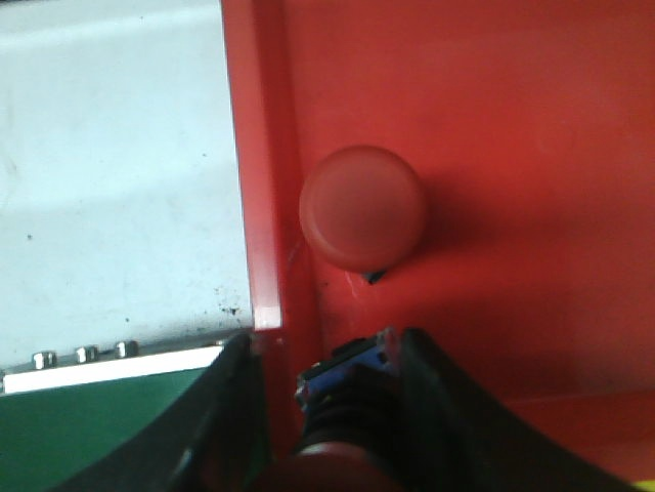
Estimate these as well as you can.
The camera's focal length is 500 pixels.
Prompt: Is the red button at pixel x=362, y=197's width bigger than 2cm? Answer yes or no.
Response: yes

Prompt: The red tray at pixel x=517, y=103 or the red button at pixel x=362, y=197, farther from camera?
Response: the red tray

